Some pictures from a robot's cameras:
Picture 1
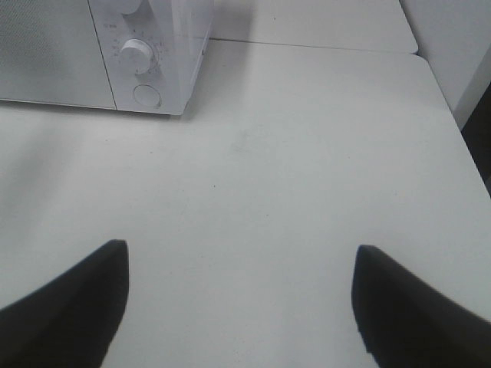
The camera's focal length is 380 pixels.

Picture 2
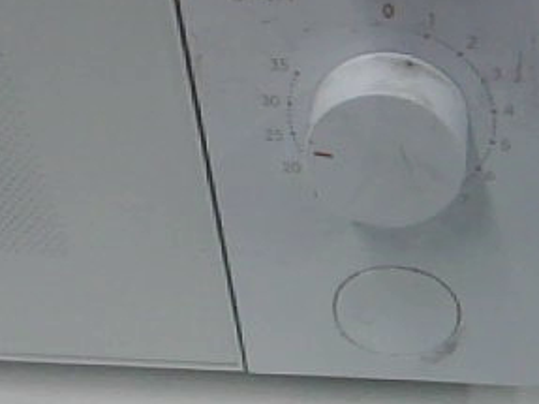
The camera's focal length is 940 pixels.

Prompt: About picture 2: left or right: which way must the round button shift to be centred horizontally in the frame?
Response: left

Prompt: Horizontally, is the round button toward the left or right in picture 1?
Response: left

